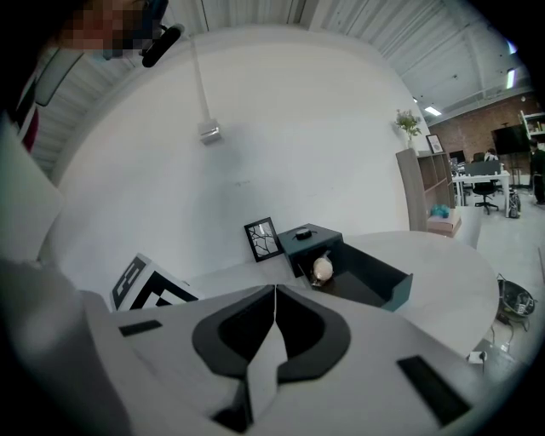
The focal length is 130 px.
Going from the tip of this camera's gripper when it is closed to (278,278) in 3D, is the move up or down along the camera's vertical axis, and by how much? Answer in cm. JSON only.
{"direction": "down", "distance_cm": 10.4}

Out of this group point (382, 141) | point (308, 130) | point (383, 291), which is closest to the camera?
point (383, 291)

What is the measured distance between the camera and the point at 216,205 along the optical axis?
48.5 cm

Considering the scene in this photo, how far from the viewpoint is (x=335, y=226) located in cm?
54.3

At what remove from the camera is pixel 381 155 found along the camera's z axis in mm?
553

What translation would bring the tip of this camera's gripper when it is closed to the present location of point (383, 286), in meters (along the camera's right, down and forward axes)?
(0.190, 0.059, 0.056)

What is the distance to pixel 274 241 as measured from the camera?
49.3 cm

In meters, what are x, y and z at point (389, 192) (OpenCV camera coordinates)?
(0.644, -0.150, 0.571)

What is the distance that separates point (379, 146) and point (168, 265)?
1249mm

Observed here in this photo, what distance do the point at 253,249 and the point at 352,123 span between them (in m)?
0.795

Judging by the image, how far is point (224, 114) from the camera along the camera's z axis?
45.9 centimetres

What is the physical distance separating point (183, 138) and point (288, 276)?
0.688 meters

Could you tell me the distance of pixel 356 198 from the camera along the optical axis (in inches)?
21.54

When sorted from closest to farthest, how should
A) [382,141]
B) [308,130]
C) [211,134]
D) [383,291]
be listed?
[383,291] → [211,134] → [308,130] → [382,141]

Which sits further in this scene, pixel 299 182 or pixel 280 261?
pixel 299 182

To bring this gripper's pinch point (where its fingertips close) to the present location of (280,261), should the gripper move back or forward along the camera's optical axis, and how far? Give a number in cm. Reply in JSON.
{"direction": "forward", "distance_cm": 32.4}

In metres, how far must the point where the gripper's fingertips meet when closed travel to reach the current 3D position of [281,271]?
0.273

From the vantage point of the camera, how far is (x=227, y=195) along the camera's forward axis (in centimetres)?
48.7

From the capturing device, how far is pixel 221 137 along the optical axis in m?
0.466

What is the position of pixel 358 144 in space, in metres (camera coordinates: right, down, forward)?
(0.426, -0.384, 0.533)

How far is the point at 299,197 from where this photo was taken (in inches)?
20.38

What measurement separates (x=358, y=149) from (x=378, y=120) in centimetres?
33.2

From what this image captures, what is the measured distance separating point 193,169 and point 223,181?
5.71 inches

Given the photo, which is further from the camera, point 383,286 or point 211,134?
point 211,134

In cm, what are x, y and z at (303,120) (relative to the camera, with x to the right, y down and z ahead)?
(13.4, -45.5, 49.7)

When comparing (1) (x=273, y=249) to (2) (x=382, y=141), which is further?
(2) (x=382, y=141)

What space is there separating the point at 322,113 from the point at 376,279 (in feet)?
2.319
